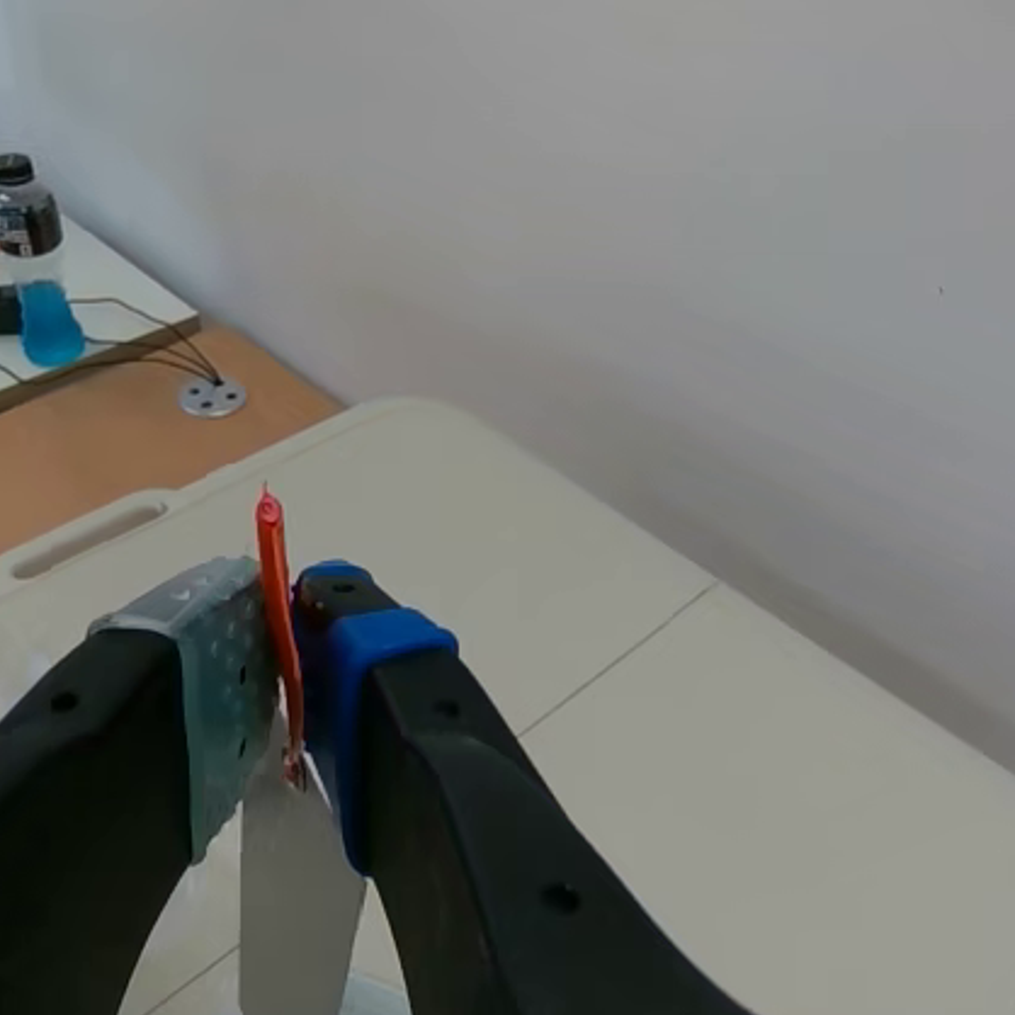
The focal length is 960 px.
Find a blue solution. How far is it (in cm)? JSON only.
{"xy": [52, 331], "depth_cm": 106.7}
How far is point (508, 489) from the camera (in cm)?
62.6
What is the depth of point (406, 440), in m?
0.655
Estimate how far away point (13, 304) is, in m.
1.082
